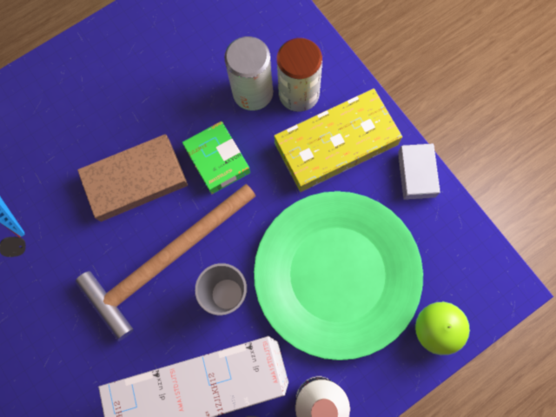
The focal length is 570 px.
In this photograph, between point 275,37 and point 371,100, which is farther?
point 275,37

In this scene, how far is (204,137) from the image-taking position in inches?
35.26

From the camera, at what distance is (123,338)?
0.846m

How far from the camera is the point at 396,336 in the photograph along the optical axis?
81.7 cm

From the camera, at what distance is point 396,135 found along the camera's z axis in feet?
2.877

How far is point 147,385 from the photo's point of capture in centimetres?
57.1

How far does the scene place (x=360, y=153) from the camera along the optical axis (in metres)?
0.871

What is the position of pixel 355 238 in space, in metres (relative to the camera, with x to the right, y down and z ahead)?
(0.119, 0.046, 0.872)

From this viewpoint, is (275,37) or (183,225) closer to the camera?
(183,225)

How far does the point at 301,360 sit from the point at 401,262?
20.8 centimetres

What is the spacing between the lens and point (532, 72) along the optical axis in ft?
6.297

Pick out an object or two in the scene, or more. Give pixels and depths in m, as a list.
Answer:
- can [299,74]: 0.814 m
- plate [338,275]: 0.859 m
- hammer [155,265]: 0.850 m
- block [419,171]: 0.869 m

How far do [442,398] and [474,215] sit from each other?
0.981 m

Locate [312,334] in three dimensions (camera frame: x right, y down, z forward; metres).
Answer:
(0.050, 0.183, 0.830)

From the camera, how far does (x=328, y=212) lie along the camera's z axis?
87.5 centimetres

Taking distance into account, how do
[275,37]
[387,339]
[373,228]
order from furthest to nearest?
[275,37]
[373,228]
[387,339]

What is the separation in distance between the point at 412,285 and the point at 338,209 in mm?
158

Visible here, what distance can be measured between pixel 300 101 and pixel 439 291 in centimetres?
36.0
